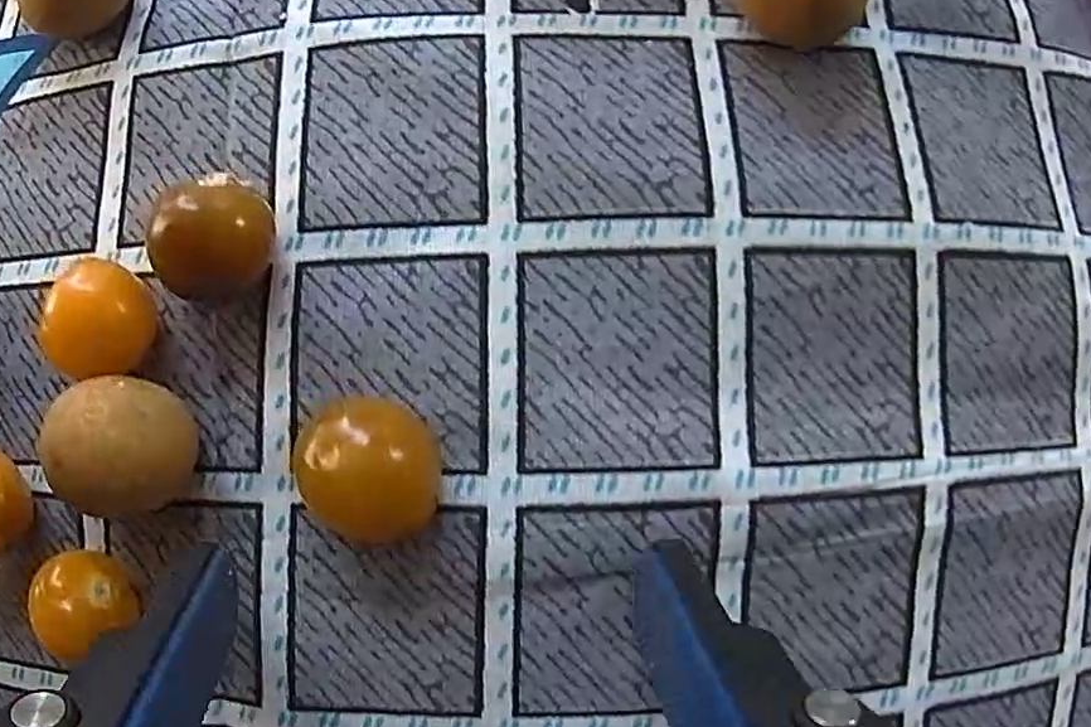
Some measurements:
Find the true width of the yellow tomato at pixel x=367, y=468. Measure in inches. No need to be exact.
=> 1 in.
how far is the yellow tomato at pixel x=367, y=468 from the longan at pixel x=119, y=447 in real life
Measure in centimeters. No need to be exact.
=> 4 cm.
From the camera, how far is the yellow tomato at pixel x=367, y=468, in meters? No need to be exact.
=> 0.12 m.
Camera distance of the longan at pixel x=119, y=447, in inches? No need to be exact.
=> 5 in.
